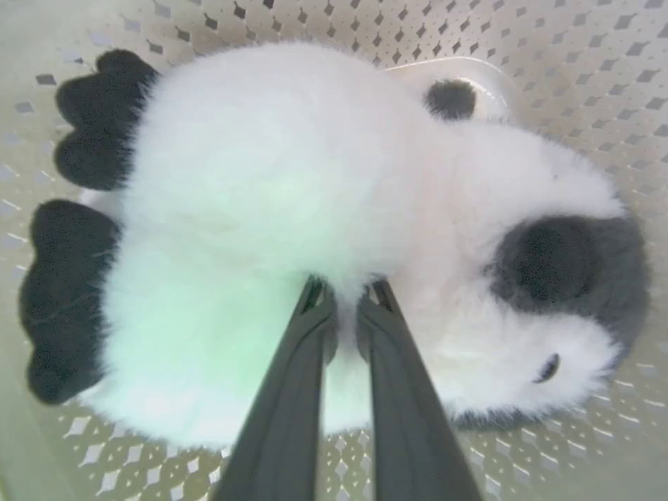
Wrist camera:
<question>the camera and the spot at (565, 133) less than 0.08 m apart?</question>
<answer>Nope</answer>
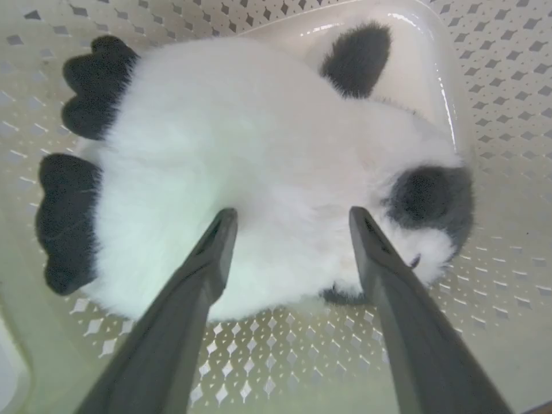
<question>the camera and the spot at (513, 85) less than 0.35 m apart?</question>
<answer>Yep</answer>
